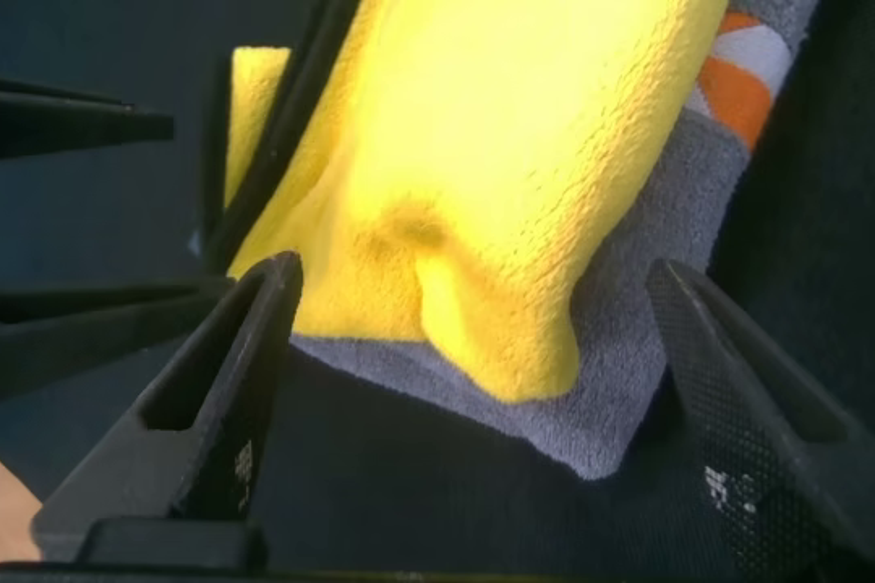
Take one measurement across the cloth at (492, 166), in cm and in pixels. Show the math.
Actual size ≈ 13.1 cm
Edge pixels: (325, 92), (706, 261)
Size in the image = √((706 − 325)² + (261 − 92)²) = 417 px
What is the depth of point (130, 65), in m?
0.32
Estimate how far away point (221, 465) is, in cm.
8.4
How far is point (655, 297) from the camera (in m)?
0.13
